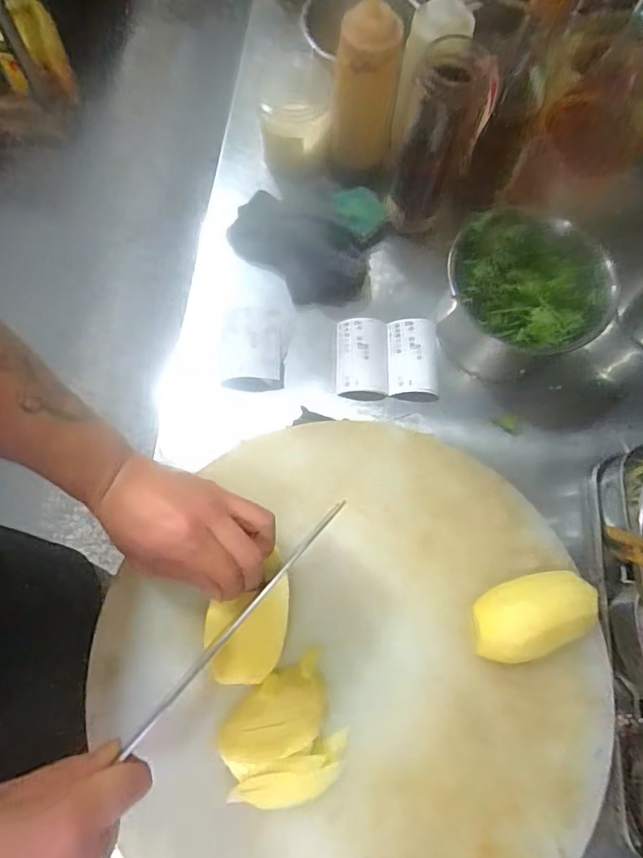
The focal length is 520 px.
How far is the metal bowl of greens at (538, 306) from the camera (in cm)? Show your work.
Opposite edges: (439, 314), (615, 313)
Actual span: about 17.1 cm
Span in pixels = sqrt((615 - 439)^2 + (314 - 313)^2) = 176 px
Distance from the camera = focal length * actual span / span in pixels = 520 * 17.1 / 176 = 50.5 cm
